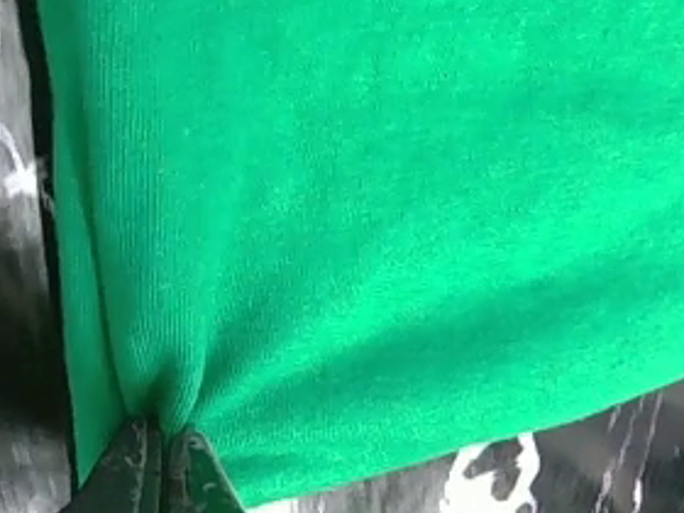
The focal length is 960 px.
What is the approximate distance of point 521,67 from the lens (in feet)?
0.51

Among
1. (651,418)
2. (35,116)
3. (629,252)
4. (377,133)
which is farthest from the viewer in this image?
(651,418)

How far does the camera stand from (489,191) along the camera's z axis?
0.526 ft

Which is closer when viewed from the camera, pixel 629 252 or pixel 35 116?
pixel 35 116

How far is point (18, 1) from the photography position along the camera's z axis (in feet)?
0.37

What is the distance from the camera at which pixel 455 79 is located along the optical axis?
15.0cm

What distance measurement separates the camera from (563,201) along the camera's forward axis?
0.17 m

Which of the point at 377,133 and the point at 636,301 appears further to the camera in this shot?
the point at 636,301

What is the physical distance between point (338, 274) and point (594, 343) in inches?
2.48

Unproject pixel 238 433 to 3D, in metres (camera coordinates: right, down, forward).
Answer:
(-0.016, 0.028, 0.147)

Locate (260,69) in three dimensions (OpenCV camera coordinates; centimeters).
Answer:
(-1.1, -2.5, 13.1)

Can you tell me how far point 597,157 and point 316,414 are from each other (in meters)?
0.07

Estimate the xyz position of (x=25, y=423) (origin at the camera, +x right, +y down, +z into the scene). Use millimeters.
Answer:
(-47, 25, 136)

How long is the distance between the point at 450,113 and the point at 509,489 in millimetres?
100

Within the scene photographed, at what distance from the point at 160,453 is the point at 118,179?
0.04 m

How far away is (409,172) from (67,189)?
5.3 cm

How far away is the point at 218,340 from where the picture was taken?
139 millimetres

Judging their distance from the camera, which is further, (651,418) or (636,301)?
(651,418)

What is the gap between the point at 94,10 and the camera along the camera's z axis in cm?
11.6

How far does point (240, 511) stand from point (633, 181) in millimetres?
106

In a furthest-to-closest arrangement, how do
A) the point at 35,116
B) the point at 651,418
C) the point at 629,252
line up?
the point at 651,418
the point at 629,252
the point at 35,116

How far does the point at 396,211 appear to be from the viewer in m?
0.15

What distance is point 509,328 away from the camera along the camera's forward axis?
6.85 inches
